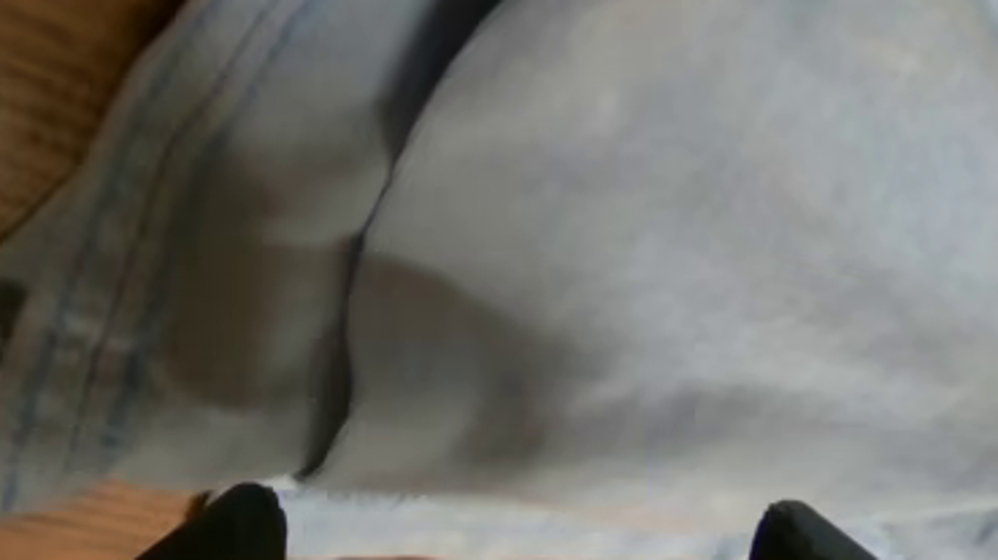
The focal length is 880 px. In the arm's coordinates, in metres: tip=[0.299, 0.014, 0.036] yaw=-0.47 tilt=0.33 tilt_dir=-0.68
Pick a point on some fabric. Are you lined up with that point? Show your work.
Fabric: at (663, 228)
Going straight down, the gripper lands at: (427, 311)
Gap right in the image ≈ 0.038 m
Gap up in the image ≈ 0.008 m
Image right, in the arm's axes = (cos(yaw), sin(yaw)) = (cos(-0.47), sin(-0.47)) = (0.892, -0.453)
Image up, in the arm's axes = (-sin(yaw), cos(yaw)) = (0.453, 0.892)
Move = gap right × image right + gap up × image up = 0.038 × (0.892, -0.453) + 0.008 × (0.453, 0.892) = (0.038, -0.010) m
Target = tip + move = (0.299, 0.014) + (0.038, -0.010) = (0.337, 0.004) m
Distance to move = √(0.038² + (-0.010)²) = 0.039 m
Lined up (within 0.02 m)? 0.039 ≥ 0.02, so no
